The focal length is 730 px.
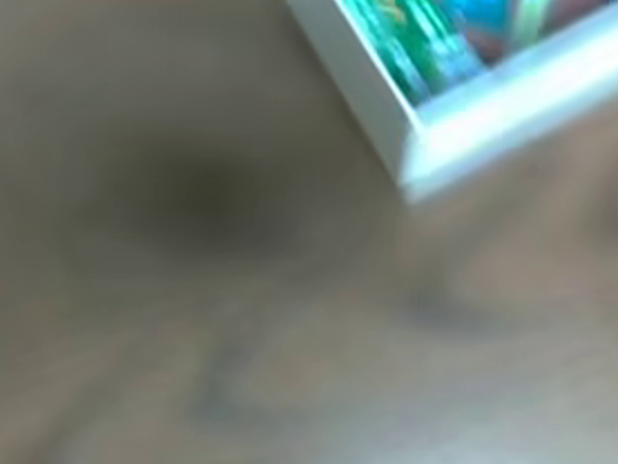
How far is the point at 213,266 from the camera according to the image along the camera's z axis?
355 millimetres

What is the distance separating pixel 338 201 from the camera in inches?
14.09

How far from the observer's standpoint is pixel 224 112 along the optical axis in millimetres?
374

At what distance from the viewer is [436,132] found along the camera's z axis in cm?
29.9

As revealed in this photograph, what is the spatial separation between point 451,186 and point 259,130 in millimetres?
99

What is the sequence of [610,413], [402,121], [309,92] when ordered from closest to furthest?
1. [402,121]
2. [610,413]
3. [309,92]

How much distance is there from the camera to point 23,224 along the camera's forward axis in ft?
1.21

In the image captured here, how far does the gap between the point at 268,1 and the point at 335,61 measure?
6.2 centimetres

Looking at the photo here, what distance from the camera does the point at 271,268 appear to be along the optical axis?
0.35 meters

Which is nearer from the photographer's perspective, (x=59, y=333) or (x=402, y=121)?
(x=402, y=121)

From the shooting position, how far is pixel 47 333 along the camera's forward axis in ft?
1.16

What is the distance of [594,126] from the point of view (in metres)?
0.36

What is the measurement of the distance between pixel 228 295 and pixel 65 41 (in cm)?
17.1

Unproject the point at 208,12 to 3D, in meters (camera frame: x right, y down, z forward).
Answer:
(-0.054, -0.117, 0.390)

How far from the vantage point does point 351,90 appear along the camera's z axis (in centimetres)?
35.4

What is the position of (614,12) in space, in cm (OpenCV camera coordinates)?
(11.5, -8.3, 28.6)

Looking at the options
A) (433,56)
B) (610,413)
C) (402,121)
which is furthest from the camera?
(433,56)

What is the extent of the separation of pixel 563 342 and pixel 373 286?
0.290 feet

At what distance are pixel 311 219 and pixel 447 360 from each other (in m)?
0.09

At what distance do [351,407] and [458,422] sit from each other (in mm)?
48

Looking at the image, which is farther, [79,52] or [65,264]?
[79,52]

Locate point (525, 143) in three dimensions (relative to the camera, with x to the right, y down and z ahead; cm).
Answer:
(10.3, -4.2, 35.6)

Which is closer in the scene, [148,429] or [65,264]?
[148,429]
